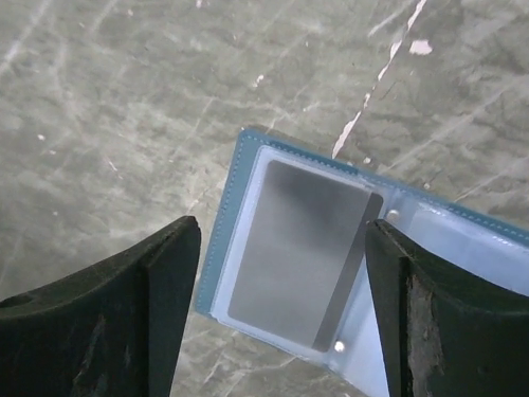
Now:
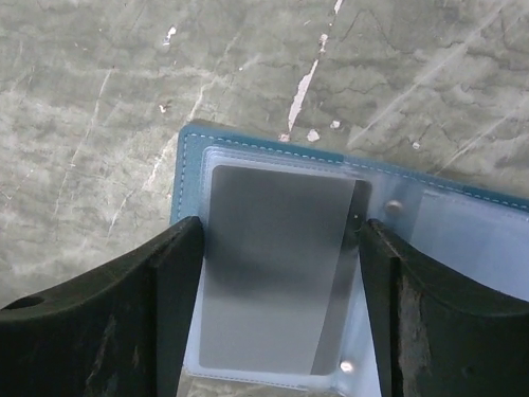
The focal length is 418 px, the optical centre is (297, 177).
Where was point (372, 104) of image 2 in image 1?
[397, 149]
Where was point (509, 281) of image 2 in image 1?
hidden
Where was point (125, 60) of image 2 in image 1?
[224, 92]
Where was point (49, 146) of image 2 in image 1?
[158, 145]
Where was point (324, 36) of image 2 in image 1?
[367, 95]
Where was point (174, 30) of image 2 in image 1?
[262, 76]
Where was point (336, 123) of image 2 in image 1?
[368, 159]
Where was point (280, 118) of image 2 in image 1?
[327, 149]
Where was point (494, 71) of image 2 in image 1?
[493, 138]
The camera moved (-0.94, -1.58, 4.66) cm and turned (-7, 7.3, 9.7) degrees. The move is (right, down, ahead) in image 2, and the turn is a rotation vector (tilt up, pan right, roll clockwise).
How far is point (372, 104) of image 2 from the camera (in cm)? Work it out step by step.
Same point in image 1: (397, 149)
Lens distortion: small
Without the rotation = (397, 149) rotated by (7, -7.3, -9.7) degrees = (333, 86)
Disparity in x = 333 − 372 = -39 px
Pixels from centre = 333 − 297 = 36 px
Depth = (focal length × move right − pixels from centre × move ahead) / disparity = (418 × (-0.94) − 36 × 4.66) / (-39) = (-392.92 − 167.76) / (-39) = -560.68 / (-39) = 14.4 cm
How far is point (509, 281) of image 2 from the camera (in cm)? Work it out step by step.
Same point in image 1: hidden, so can't triangulate
Depth by eye ≈ 15.4 cm
